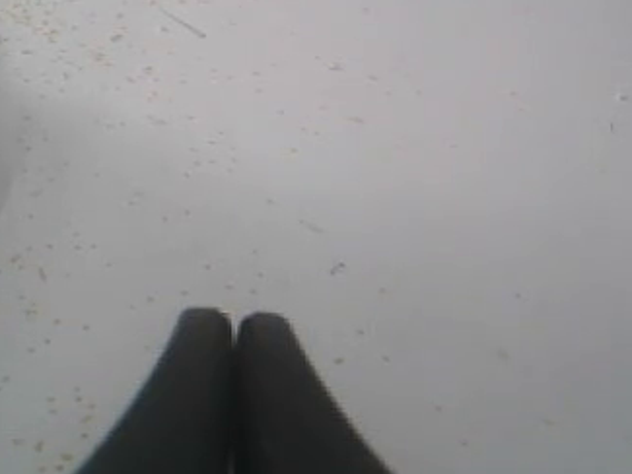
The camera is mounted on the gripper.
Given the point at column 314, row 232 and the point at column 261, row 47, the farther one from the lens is the point at column 261, row 47.
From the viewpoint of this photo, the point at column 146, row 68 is 44.8 centimeters away.
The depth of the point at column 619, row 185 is 41.5 centimeters.
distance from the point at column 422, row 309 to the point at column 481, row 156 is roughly 9.7 centimeters
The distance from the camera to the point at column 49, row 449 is 29.8 centimeters.
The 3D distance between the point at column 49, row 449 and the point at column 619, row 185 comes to 25.4 centimeters.
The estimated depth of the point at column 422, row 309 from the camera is 35.3 centimeters.
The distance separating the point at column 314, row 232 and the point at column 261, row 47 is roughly 13.2 centimeters.
